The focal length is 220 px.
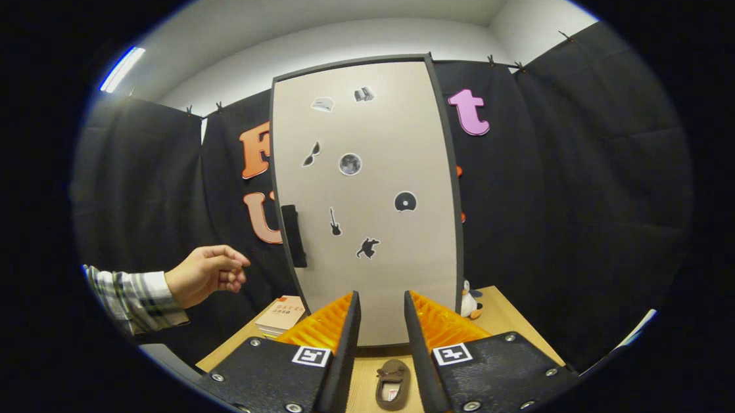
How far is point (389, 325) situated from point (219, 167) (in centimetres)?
125.2

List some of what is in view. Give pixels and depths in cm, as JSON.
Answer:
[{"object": "bench", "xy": [522, 327], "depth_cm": 43.1}, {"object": "shoe cabinet door", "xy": [367, 202], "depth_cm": 40.8}]

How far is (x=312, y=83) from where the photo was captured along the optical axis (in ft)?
1.30

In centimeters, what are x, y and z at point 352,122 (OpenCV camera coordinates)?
(-3.3, -19.0, 39.6)

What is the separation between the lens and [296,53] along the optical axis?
3.411 ft

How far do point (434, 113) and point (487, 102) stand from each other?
77.1 centimetres

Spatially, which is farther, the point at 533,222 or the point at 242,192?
the point at 242,192

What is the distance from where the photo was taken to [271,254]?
1.04m

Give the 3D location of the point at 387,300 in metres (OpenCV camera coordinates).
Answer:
(0.040, 0.236, 0.428)

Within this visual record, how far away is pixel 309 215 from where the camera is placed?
16.53 inches

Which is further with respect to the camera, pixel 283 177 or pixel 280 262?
pixel 280 262

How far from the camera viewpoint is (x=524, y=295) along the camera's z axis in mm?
855

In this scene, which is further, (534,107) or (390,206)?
(534,107)

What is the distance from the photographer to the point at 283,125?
0.41 m

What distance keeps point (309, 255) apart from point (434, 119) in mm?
406

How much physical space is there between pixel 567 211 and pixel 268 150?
148.1 cm

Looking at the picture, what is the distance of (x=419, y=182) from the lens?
39.6 centimetres

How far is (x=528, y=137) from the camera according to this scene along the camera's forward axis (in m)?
0.78
